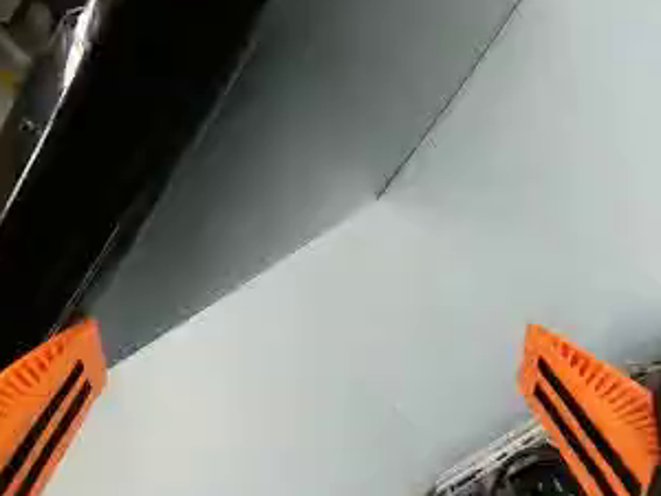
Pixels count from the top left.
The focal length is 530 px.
Question: i need the depth for the spot at pixel (x=391, y=245)
Round it. Tell me briefly.
Answer: The spot at pixel (x=391, y=245) has a depth from the camera of 93 centimetres.

Question: Estimate the distance that separates the spot at pixel (x=153, y=435) and the spot at pixel (x=644, y=428). Round it. Tell me briefly.
Answer: Between the spot at pixel (x=153, y=435) and the spot at pixel (x=644, y=428), the distance is 115 centimetres.

Question: Checking: how far is the spot at pixel (x=153, y=435) from my camera right now? Round it. Tell me briefly.
Answer: In this image, the depth of the spot at pixel (x=153, y=435) is roughly 113 centimetres.

